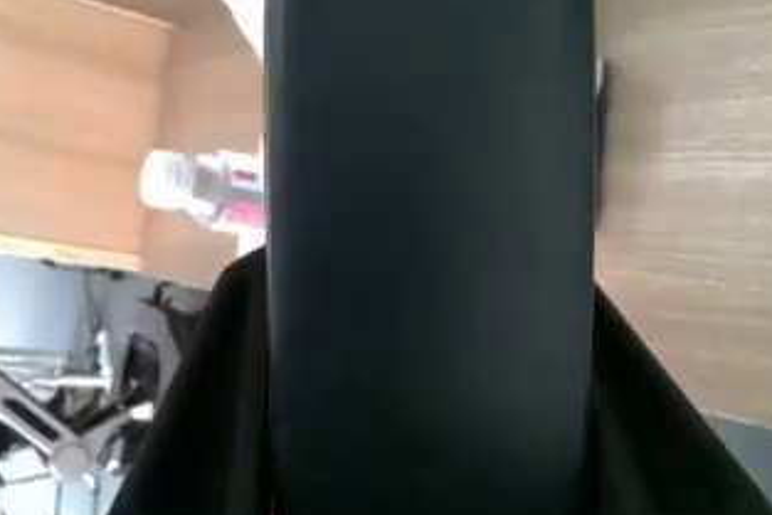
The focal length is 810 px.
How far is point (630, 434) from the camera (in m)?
0.092
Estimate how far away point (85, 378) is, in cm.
311.0
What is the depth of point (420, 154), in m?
0.085
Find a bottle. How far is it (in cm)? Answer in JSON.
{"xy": [208, 186], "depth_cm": 55.6}
